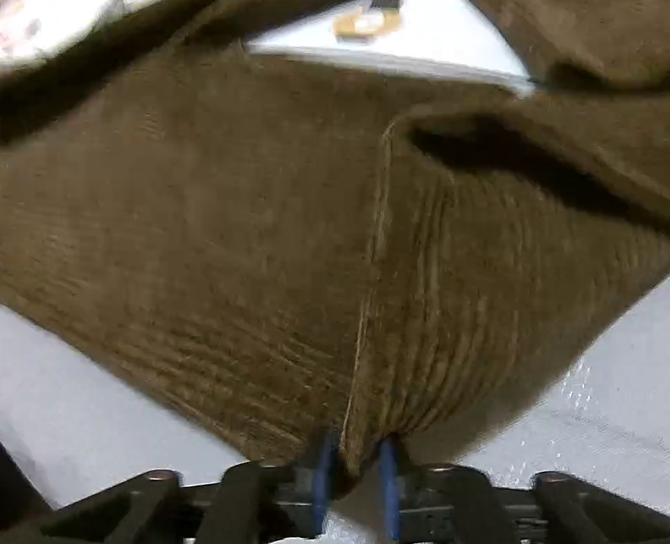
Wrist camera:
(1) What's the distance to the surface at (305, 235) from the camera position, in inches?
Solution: Approx. 10.0 in.
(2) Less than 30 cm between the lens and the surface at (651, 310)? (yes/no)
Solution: Yes.
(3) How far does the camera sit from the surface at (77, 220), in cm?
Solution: Approx. 31.6 cm.
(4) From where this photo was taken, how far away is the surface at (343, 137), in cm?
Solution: Approx. 28.4 cm.
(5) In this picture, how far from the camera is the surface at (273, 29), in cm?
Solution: Approx. 39.3 cm.
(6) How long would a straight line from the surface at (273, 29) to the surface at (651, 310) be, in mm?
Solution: Approx. 346 mm.
